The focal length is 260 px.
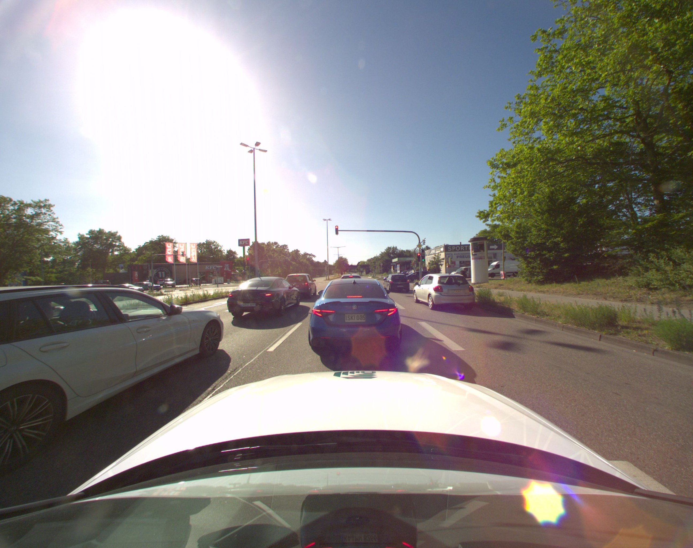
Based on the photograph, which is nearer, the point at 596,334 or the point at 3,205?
the point at 596,334

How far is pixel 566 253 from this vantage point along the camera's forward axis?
1310 centimetres

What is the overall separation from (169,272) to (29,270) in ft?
166

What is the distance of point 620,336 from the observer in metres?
5.46

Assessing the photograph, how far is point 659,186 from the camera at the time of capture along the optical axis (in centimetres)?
1157

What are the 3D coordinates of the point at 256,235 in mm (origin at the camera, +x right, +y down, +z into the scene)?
(-9536, -3626, 26139)

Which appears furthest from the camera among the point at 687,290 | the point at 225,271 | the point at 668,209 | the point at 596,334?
the point at 225,271

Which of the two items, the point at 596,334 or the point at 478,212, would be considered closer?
the point at 596,334

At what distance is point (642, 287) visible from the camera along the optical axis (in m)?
9.87

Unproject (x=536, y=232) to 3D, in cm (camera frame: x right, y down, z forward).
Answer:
(1025, -216, 1432)

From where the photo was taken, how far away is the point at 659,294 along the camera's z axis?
8.32 m

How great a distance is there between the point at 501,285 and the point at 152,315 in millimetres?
19040

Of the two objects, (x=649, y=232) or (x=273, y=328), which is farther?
(x=649, y=232)

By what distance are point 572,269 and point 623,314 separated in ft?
27.5

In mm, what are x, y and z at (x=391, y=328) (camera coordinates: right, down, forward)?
(730, 1005, 4679)

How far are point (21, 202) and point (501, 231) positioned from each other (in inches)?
1465

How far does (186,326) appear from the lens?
4227 mm

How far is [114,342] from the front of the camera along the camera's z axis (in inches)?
115

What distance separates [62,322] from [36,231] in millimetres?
28967

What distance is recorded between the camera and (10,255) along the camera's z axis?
761 inches

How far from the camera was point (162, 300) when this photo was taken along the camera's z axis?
4.06 metres

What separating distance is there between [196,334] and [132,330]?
1.32 m

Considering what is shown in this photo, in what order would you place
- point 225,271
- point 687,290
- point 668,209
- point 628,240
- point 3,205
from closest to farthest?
1. point 687,290
2. point 628,240
3. point 668,209
4. point 3,205
5. point 225,271
